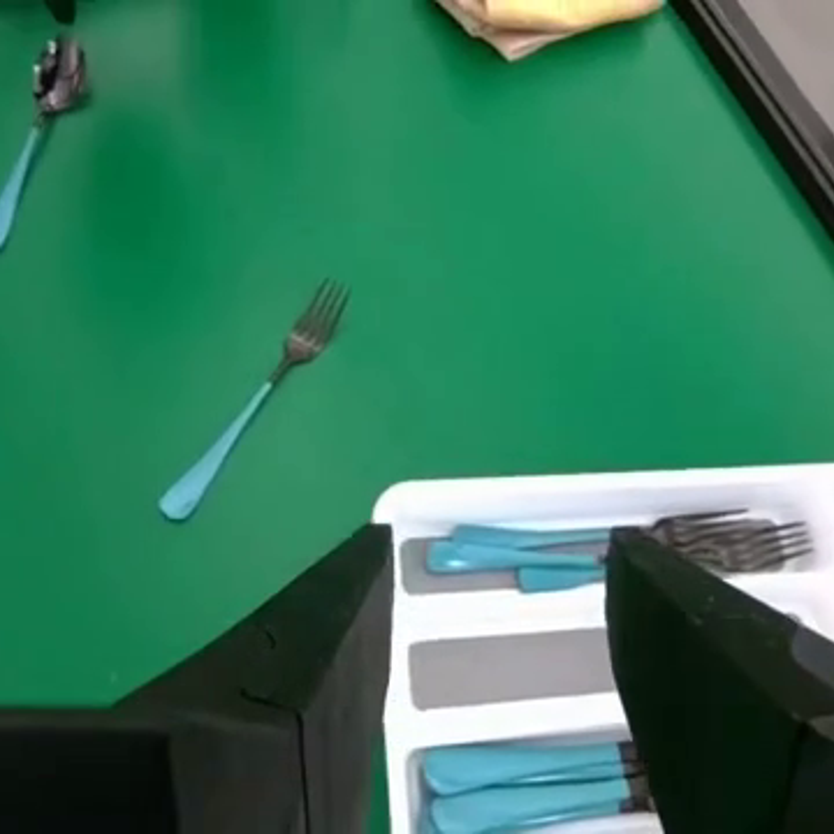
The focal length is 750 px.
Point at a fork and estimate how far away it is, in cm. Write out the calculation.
Pixel: (311, 334)
Opposite edges: (171, 517), (344, 288)
Apparent span = sqrt((344 - 171)^2 + (517 - 288)^2) = 287 px
Real span: about 17.9 cm
Distance from the camera = focal length * real span / apparent span = 750 * 17.9 / 287 = 46.8 cm
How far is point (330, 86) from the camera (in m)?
0.559
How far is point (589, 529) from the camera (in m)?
0.434
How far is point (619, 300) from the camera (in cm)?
51.5
